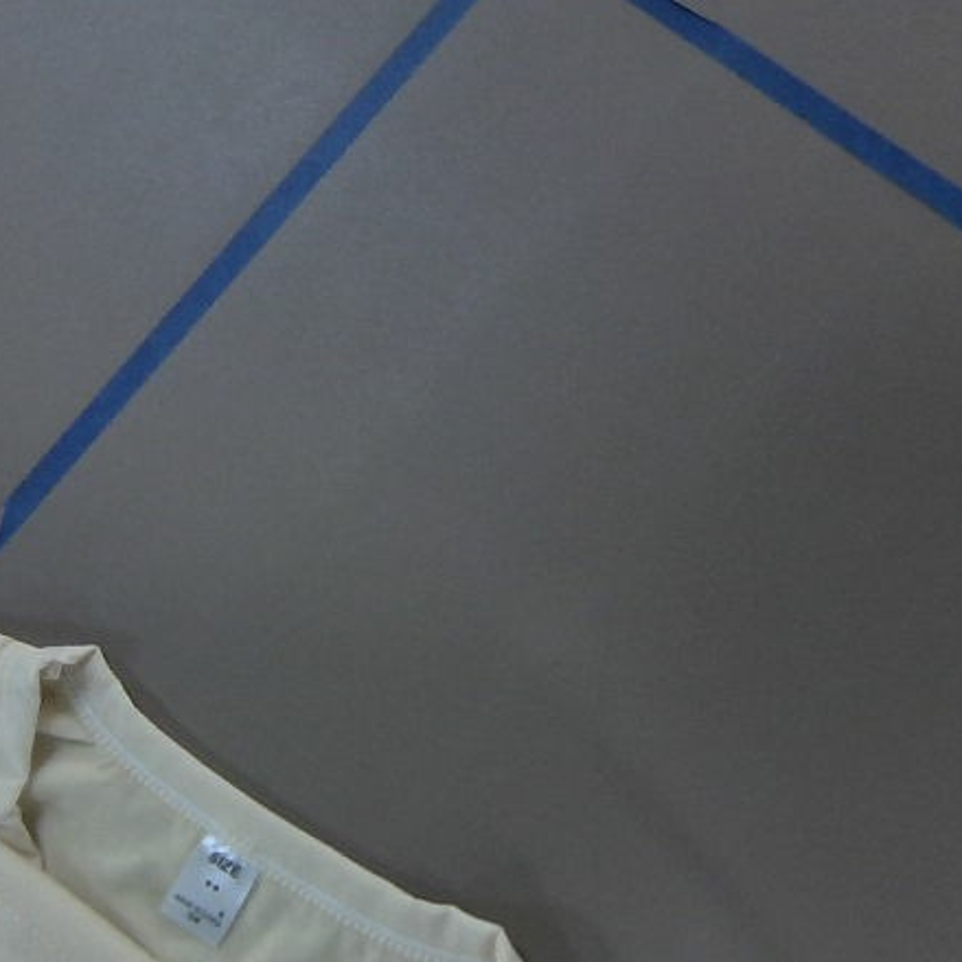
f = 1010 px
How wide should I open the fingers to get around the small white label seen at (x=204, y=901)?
About 2.0 cm

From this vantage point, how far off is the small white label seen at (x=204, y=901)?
About 29.6 cm

